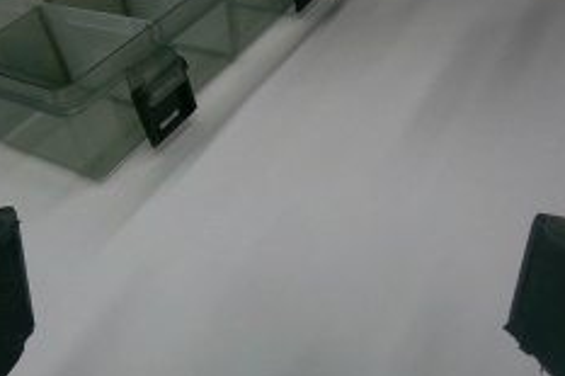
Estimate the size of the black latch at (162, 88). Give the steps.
Actual span ≈ 2.7 cm
Edges: (151, 62), (177, 125)
Span in the image = √((177 − 151)² + (125 − 62)²) = 68 px
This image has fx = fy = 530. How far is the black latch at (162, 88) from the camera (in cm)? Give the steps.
Depth = focal length × actual span / span in the image = 530 × 2.7 / 68 = 21.0 cm
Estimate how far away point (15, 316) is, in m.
0.09
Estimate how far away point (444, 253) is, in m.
0.16
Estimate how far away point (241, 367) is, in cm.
14.6
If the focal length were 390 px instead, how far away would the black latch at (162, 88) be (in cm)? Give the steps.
Depth = focal length × actual span / span in the image = 390 × 2.7 / 68 = 15.5 cm
